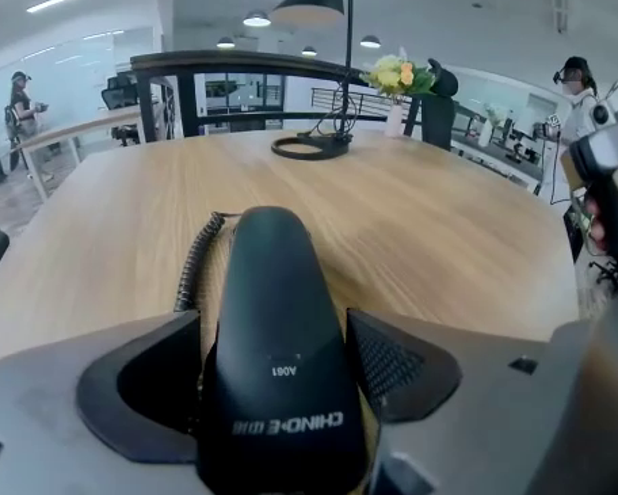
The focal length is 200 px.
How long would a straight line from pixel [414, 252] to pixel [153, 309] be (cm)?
It's about 24.0 centimetres.
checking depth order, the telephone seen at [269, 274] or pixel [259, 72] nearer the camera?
The telephone seen at [269, 274].
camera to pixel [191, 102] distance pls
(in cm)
It's 50.5 centimetres away.
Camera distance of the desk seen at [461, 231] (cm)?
Maybe 25.6 centimetres.
